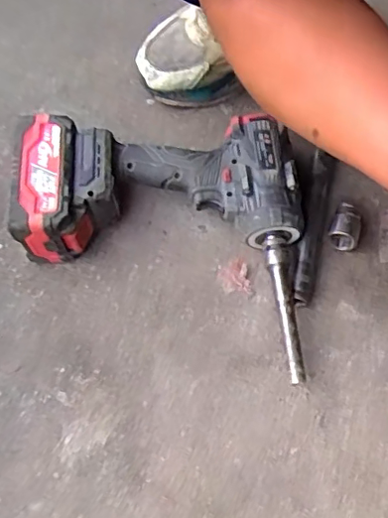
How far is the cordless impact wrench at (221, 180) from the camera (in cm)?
49.1
